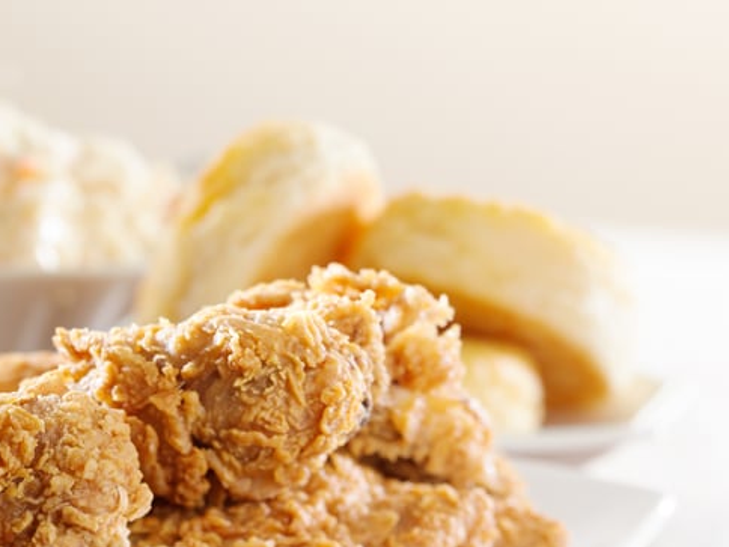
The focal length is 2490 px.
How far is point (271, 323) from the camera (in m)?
0.537
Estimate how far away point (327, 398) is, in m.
0.531
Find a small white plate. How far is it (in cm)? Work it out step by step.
Pixel: (606, 424)
Opposite edges: (506, 452), (689, 394)
Span in pixels = √((689 − 506)² + (452 − 394)²) = 192 px
Real span ≈ 6.2 cm
Depth = focal length × real span / span in pixels = 2490 × 6.2 / 192 = 80.4 cm
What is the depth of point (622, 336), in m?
0.833
